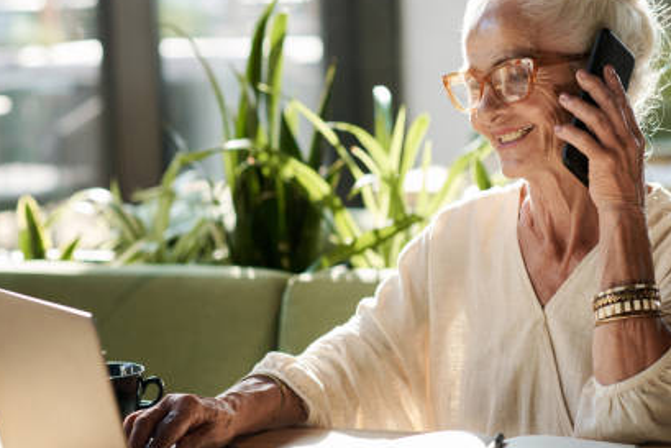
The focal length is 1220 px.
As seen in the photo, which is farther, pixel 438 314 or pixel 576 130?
pixel 438 314

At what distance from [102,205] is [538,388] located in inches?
64.7

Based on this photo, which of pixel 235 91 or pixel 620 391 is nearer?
pixel 620 391

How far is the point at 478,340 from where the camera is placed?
1884mm

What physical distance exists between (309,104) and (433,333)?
3743 mm

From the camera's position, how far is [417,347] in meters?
1.98

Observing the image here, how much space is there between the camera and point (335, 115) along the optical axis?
5600 millimetres

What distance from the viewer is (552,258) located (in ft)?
6.10

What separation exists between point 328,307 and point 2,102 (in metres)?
2.05

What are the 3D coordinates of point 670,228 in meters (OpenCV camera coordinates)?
(0.48, 0.01, 1.72)

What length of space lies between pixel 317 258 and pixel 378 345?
3.02 ft

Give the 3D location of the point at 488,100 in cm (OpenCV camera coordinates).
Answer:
(23, -18, 180)

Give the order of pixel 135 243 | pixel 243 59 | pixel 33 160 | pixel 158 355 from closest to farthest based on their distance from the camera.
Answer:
pixel 158 355
pixel 135 243
pixel 33 160
pixel 243 59

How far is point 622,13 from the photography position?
72.0 inches

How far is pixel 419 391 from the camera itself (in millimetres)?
1997

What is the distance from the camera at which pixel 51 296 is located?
2658mm

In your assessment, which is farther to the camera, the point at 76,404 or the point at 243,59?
the point at 243,59

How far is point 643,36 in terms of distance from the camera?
6.11 ft

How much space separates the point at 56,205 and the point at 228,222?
5.03 feet

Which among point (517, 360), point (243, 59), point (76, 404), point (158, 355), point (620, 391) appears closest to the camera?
point (76, 404)

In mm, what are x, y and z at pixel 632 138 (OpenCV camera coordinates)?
(404, -116, 1648)

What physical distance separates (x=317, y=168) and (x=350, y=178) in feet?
7.77

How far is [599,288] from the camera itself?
5.30ft
